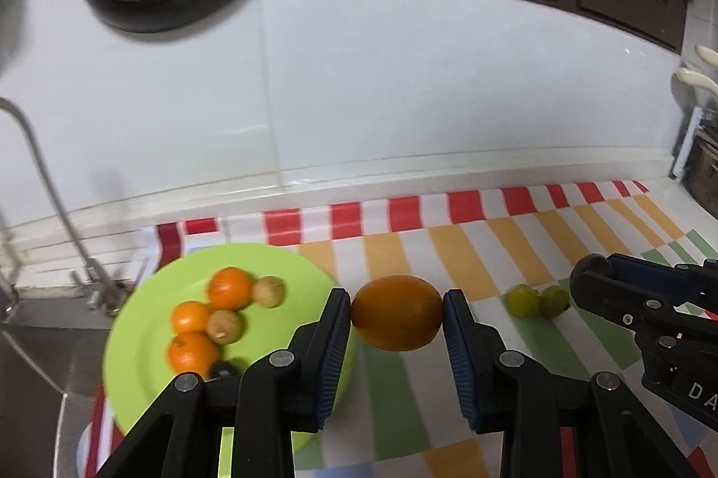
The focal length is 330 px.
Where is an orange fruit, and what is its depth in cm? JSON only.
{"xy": [395, 313], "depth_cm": 10.9}
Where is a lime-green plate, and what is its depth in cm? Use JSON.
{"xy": [138, 370], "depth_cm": 18.0}
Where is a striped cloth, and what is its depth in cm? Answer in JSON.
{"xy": [395, 469], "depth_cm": 16.0}
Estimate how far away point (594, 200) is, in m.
0.413
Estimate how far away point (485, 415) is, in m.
0.061
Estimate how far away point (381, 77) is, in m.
0.304
